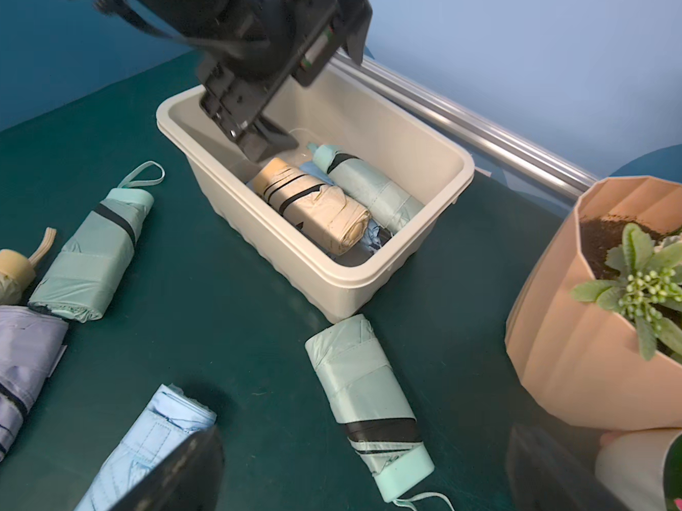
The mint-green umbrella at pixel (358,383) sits 34.2 centimetres from the camera.
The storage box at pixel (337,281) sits 28.2 centimetres from the camera.
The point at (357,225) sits 40.7 centimetres from the camera.
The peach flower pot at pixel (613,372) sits 24.9 centimetres from the camera.
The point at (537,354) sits 32.7 centimetres from the camera.
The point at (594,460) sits 33.8 centimetres from the camera.
